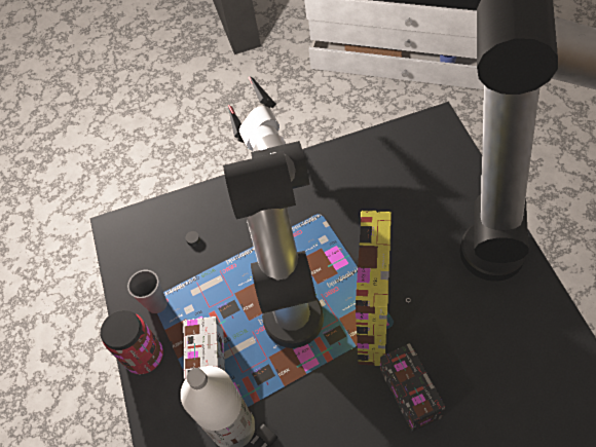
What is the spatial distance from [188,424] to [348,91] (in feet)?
5.756

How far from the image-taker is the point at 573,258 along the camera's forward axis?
2194mm

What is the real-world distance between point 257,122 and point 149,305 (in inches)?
17.91

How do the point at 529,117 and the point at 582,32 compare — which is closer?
the point at 582,32

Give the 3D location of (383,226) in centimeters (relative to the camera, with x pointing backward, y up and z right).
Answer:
(-112.5, -0.6, 15.0)

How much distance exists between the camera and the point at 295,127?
2.614 metres

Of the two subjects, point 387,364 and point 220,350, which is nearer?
point 387,364

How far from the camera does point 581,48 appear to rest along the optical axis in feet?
2.860

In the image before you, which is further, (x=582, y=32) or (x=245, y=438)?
(x=245, y=438)

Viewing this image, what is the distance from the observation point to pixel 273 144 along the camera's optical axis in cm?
135.3

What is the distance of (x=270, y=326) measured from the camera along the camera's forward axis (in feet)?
4.351

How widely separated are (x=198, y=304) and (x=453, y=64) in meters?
1.624

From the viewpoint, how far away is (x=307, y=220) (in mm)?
1492

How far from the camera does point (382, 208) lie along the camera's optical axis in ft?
4.894

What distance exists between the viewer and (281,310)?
123.6cm

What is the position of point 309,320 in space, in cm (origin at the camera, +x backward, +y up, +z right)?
(-132.5, -20.0, 2.4)

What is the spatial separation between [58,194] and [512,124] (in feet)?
6.641
